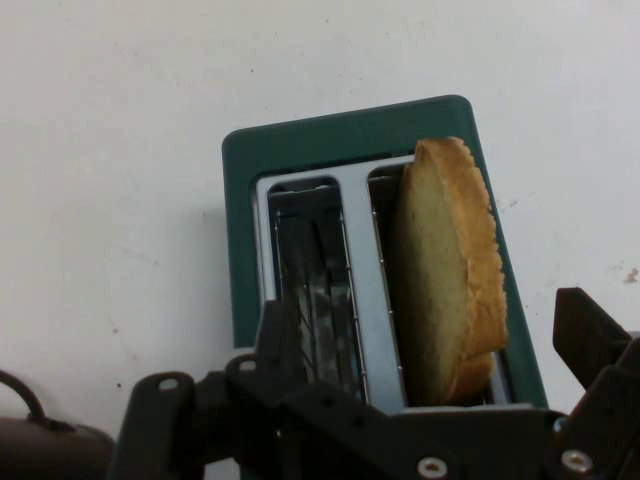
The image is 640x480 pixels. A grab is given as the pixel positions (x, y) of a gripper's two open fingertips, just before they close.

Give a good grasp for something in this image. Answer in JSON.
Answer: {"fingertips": [[409, 271], [520, 254]]}

